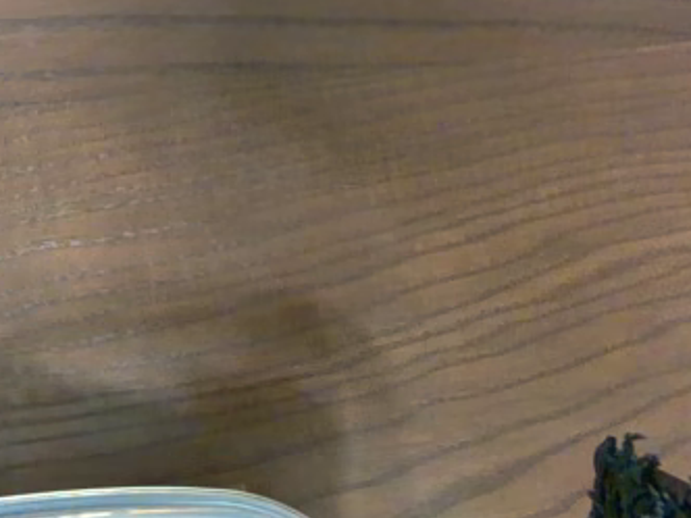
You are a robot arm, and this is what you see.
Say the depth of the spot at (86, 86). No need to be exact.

about 225 mm

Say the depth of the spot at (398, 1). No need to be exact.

about 252 mm

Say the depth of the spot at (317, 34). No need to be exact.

about 244 mm

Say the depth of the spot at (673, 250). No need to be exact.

about 270 mm

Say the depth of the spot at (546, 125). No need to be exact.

about 262 mm

